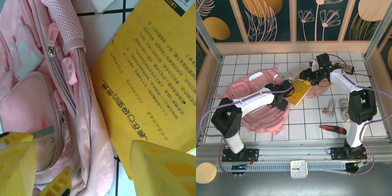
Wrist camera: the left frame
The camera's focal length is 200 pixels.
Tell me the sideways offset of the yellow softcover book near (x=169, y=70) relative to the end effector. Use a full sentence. Centering the tool tip on the yellow softcover book near (x=169, y=70) calls for a sideways translation of 80mm right.
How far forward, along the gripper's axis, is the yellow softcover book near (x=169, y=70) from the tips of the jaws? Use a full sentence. The along-axis distance from the fingertips to the yellow softcover book near (x=169, y=70) works out to 96mm.
